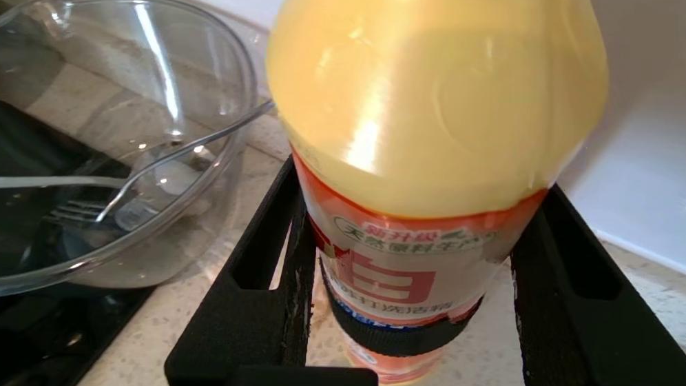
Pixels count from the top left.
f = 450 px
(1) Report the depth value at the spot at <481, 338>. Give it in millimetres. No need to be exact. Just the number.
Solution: 237
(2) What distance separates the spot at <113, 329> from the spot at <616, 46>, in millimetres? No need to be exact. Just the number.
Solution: 275
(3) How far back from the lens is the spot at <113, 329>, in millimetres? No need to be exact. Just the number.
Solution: 248
